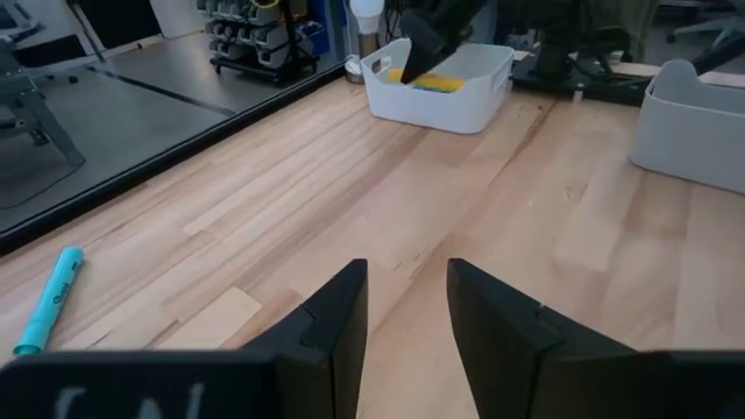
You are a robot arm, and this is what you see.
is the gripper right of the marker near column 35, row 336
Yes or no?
Yes
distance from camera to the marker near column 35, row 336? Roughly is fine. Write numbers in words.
Thirty centimetres
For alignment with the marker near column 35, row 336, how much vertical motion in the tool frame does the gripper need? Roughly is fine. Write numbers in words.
Down: fourteen centimetres
